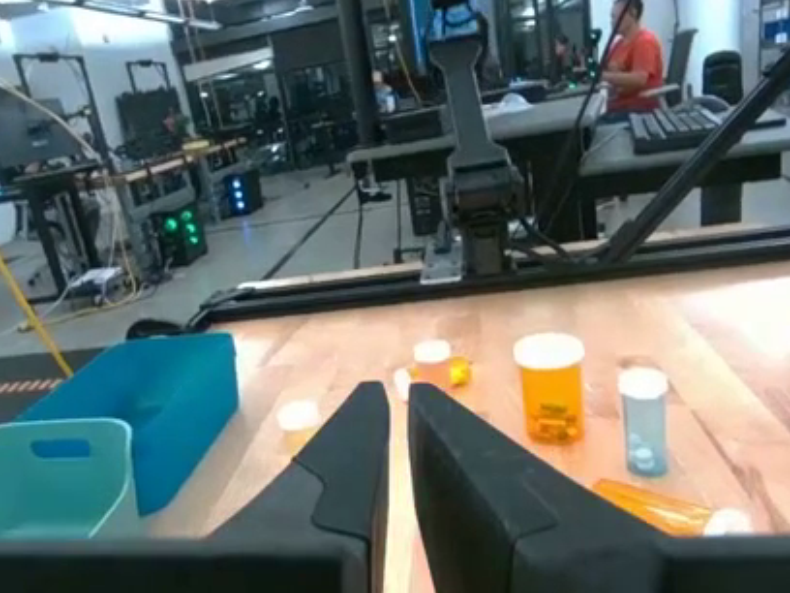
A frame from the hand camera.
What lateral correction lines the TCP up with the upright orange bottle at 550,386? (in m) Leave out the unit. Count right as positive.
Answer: +0.126
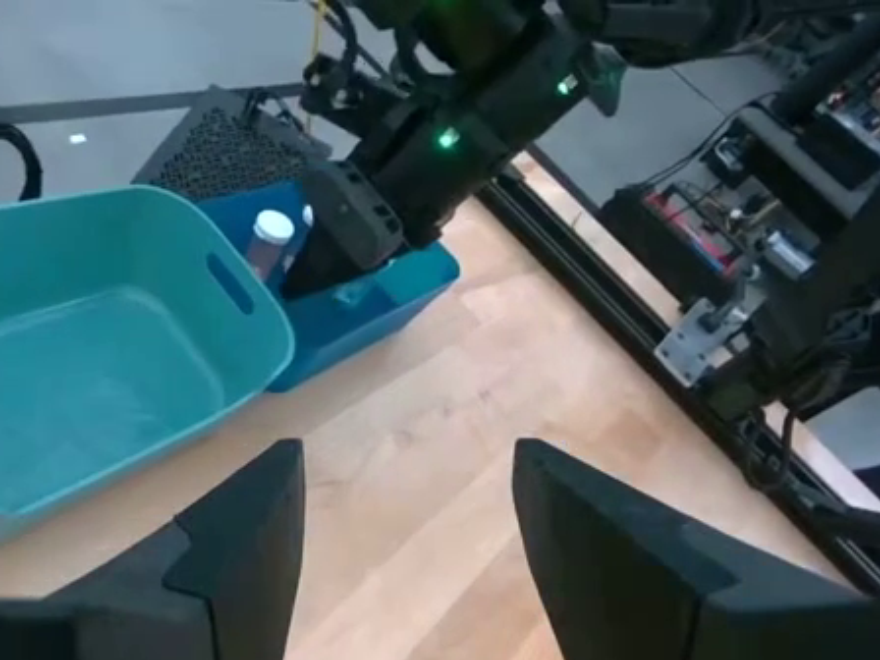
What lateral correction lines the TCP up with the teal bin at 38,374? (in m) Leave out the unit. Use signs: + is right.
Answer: -0.190
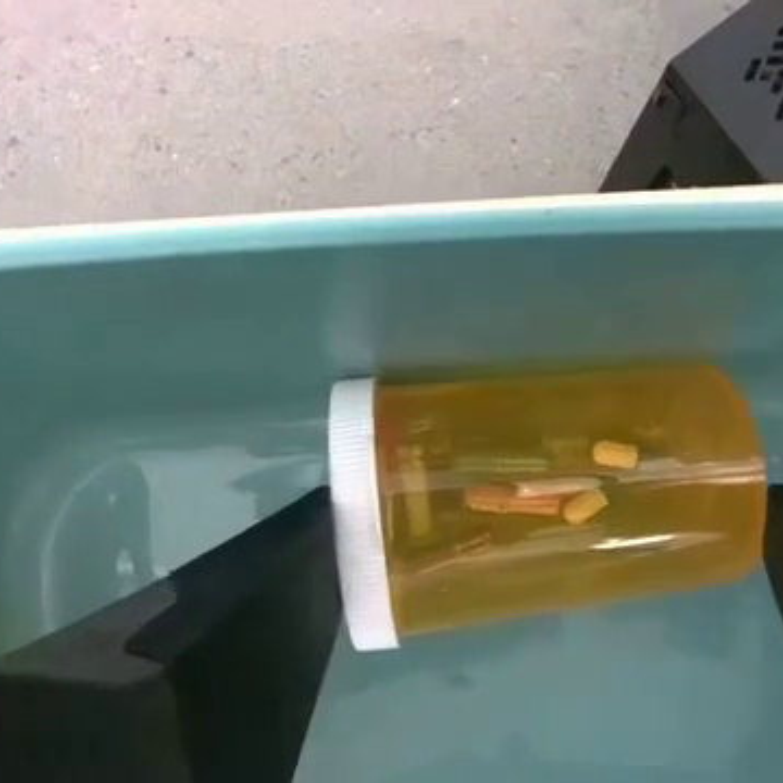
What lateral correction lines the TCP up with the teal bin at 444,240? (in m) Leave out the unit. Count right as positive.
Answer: -0.015
